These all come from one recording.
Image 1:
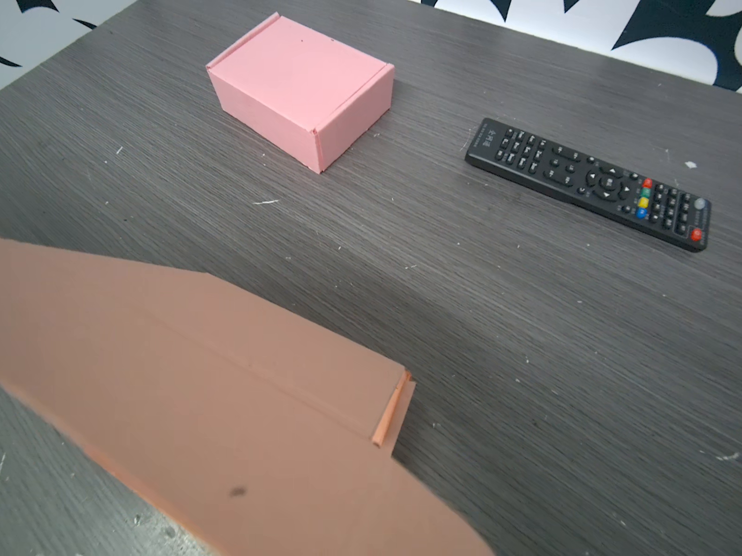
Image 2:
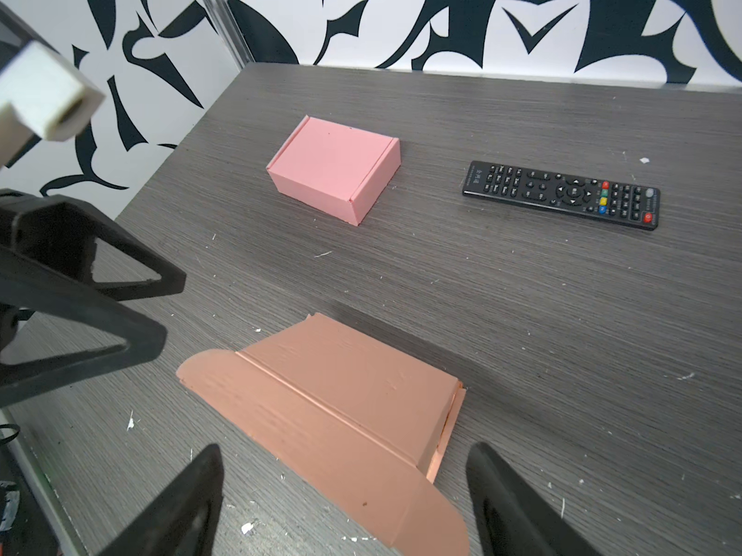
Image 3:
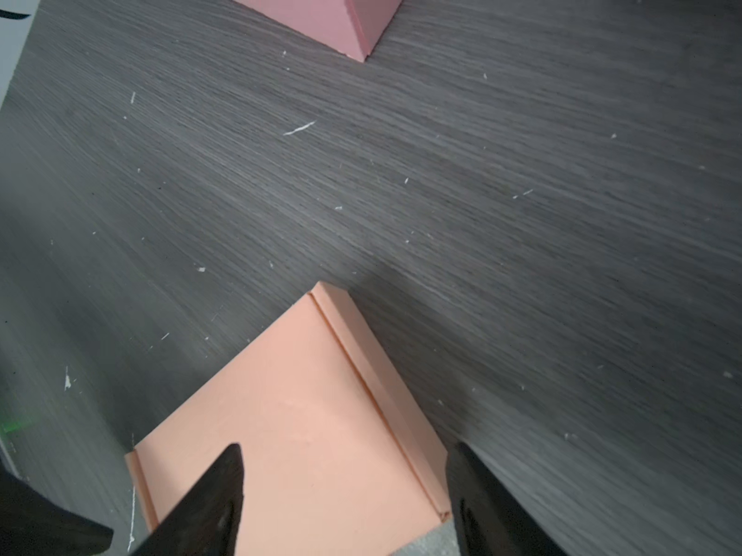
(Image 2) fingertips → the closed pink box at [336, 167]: 35.2 centimetres
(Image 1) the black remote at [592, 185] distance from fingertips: 26.3 centimetres
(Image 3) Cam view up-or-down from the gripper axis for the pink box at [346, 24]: up
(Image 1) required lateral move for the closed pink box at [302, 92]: left
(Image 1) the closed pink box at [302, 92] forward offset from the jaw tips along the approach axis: 25.7 centimetres
